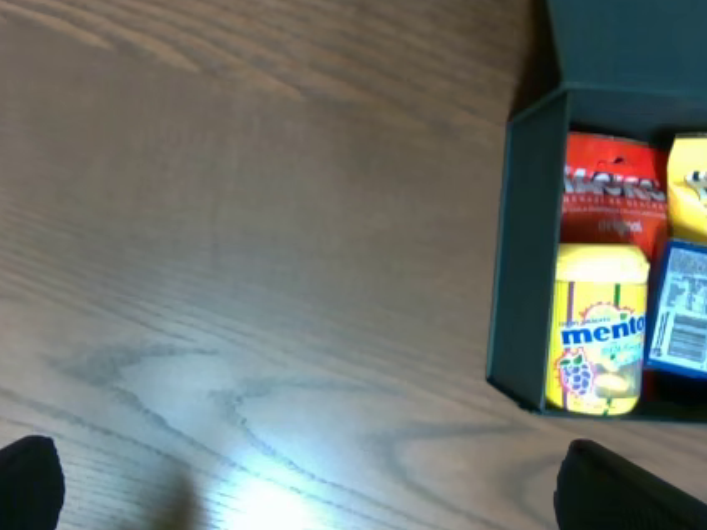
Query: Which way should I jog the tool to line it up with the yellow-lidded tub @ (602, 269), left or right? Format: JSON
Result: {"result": "right"}
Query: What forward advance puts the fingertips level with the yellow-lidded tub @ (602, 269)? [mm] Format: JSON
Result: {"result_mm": 189}
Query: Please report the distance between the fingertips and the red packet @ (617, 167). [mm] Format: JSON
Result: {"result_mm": 336}
